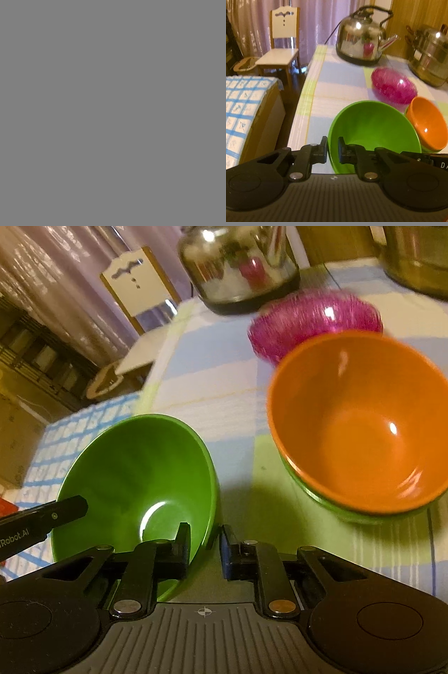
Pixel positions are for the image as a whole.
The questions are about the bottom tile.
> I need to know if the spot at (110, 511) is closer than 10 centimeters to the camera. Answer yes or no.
No
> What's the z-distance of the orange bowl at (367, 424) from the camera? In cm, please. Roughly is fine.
About 22 centimeters.
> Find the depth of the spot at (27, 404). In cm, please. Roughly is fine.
143 centimeters, roughly.
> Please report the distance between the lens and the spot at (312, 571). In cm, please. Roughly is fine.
The camera is 7 centimeters from the spot at (312, 571).
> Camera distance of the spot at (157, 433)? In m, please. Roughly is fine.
0.18 meters, roughly.
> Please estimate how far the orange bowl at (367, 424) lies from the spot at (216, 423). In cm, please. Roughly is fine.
Just about 18 centimeters.
